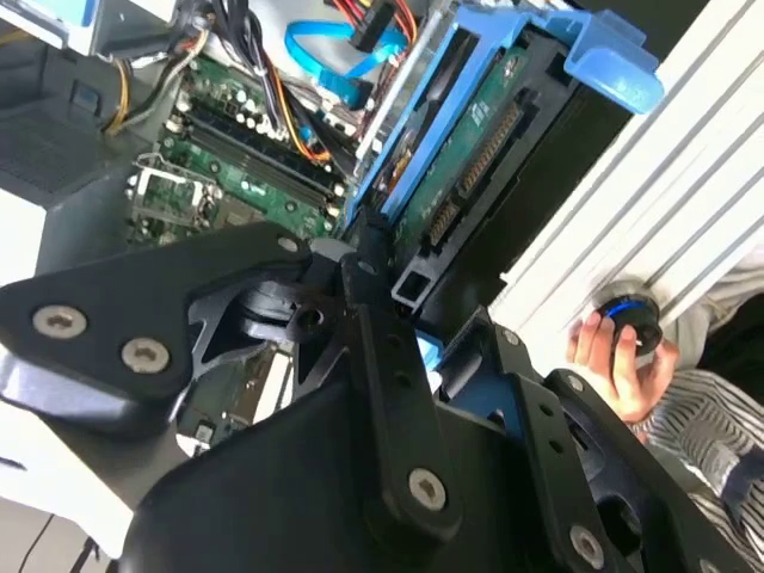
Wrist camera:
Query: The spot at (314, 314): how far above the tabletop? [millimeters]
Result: 331 millimetres
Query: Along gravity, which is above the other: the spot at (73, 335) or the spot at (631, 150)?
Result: the spot at (73, 335)
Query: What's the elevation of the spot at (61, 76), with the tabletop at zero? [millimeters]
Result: 0 millimetres
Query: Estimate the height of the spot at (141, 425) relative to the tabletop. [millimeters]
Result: 377 millimetres
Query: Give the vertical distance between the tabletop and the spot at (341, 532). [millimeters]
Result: 387 millimetres
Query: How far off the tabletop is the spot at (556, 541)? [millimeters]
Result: 384 millimetres
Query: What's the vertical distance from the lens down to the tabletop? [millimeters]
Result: 421 millimetres
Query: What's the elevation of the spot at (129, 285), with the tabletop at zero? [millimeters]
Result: 357 millimetres
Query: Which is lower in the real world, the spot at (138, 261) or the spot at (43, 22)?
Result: the spot at (43, 22)
